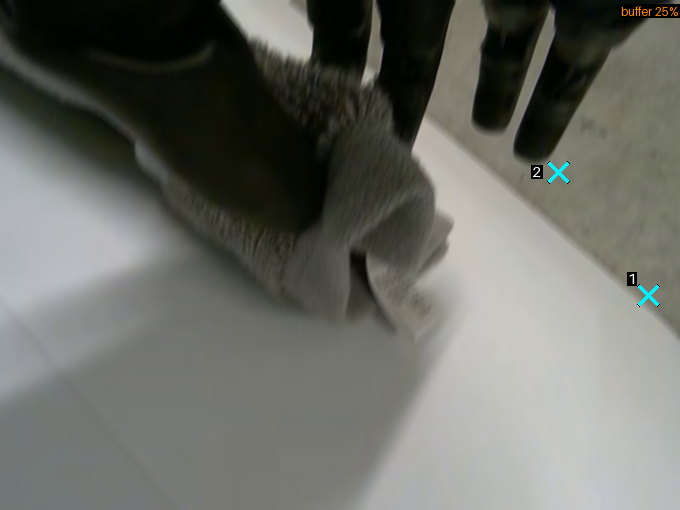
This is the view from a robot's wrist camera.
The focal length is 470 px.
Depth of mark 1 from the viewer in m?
0.524 metres
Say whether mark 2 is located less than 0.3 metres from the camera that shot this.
no
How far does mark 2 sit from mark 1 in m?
0.175 metres
